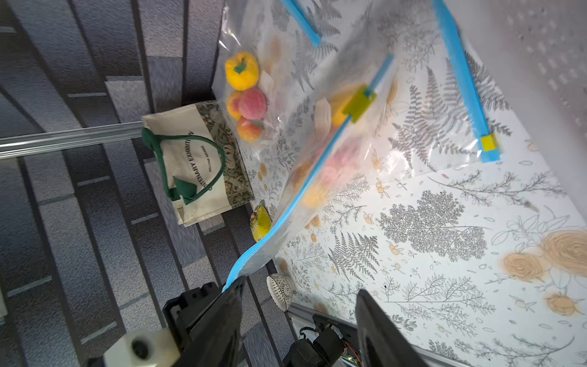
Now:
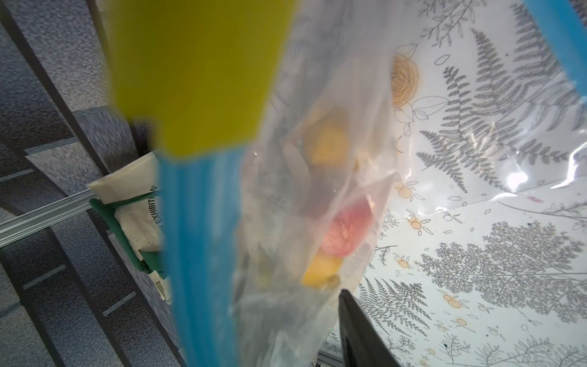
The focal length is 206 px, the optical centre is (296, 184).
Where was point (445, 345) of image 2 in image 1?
[385, 286]
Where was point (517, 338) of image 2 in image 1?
[427, 275]
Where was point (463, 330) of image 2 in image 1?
[397, 273]
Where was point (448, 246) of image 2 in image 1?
[397, 206]
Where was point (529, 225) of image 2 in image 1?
[441, 193]
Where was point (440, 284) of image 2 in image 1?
[388, 236]
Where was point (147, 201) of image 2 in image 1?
[184, 141]
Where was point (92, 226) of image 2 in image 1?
[133, 153]
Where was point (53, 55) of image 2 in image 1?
[150, 10]
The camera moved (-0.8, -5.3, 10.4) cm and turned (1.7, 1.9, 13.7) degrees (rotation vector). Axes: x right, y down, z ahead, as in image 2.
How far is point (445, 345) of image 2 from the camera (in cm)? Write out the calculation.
Match in image 1: (385, 286)
Lens distortion: small, but non-square pixels can throw off triangulation
Depth by eye ≈ 26.1 cm
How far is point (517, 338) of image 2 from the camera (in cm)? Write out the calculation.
Match in image 1: (427, 275)
Lens distortion: small, but non-square pixels can throw off triangulation
Depth by eye ≈ 19.5 cm
